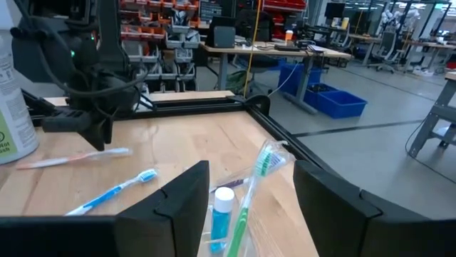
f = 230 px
The distance from the camera to the white cap @ [224, 200] comes out to 0.26 m.
The distance between the lens and the blue-and-white toothbrush @ [144, 177] is 0.40 m.
For a straight-on approach to the white cap @ [224, 200], shift the end effector 0.02 m to the left and 0.11 m down.
